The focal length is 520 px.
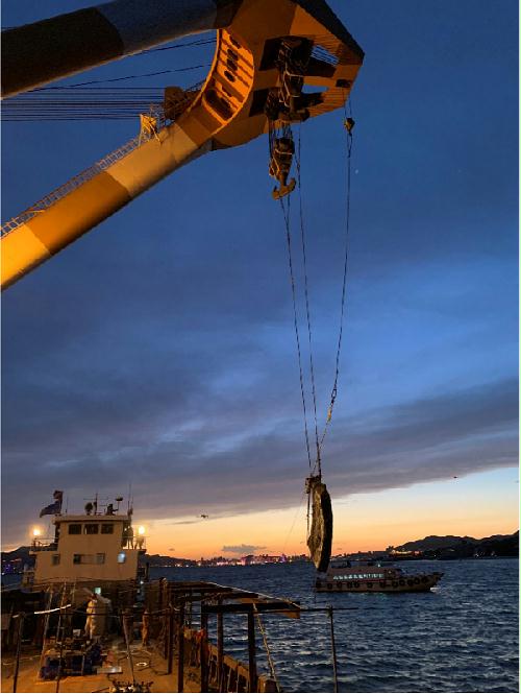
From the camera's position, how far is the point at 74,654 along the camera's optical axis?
19688 millimetres

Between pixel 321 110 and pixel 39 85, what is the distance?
10.5 metres

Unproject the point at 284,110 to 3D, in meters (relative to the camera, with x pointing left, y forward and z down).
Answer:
(-0.69, 14.62, -6.70)

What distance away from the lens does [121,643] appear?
27.1 metres

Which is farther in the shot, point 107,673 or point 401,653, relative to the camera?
point 401,653

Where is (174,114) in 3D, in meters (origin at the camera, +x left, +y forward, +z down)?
(3.03, 18.22, -8.20)

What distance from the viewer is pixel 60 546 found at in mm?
37344

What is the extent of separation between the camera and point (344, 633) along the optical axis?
5466 centimetres

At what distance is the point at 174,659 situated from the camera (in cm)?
2402

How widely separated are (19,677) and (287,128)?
2267 cm

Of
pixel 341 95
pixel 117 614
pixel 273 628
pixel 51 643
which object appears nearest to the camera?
pixel 341 95

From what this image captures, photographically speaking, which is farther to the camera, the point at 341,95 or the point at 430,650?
the point at 430,650

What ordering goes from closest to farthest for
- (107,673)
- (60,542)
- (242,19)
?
(242,19) < (107,673) < (60,542)

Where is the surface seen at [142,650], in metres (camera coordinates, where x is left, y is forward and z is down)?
(5.72, 24.95, 14.66)

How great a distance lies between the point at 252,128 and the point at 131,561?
32.0 metres

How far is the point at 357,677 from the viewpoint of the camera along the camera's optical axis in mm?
34875

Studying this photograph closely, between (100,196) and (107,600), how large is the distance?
22.0m

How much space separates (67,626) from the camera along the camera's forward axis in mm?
26094

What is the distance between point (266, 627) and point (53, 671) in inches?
1728

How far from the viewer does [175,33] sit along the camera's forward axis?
32.2 ft

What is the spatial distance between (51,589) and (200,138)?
29.7 m

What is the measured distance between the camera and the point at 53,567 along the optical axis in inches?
1448

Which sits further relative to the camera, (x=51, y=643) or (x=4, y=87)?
(x=51, y=643)
